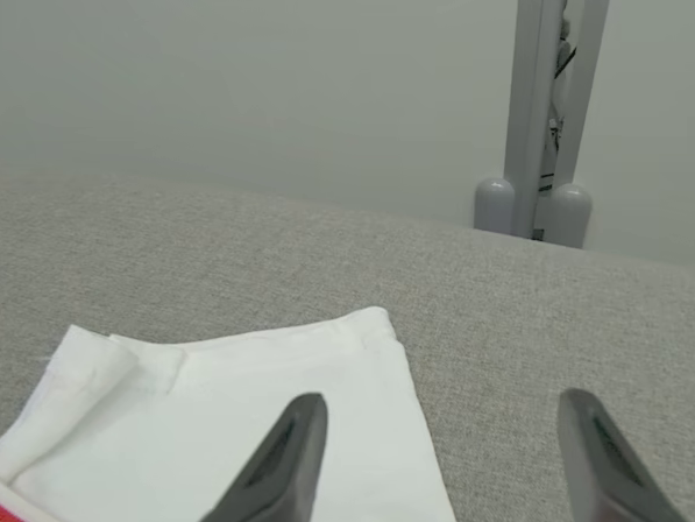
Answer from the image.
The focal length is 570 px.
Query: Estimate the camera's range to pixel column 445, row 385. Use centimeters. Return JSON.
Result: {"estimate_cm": 20.8}
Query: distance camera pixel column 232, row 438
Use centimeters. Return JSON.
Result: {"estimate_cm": 19.5}
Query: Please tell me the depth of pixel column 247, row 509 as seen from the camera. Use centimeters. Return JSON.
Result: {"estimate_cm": 8.1}
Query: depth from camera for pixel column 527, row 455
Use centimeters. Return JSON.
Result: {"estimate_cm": 17.8}
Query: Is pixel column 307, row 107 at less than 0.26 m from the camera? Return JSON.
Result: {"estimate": false}
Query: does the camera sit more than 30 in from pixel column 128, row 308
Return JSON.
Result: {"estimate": false}
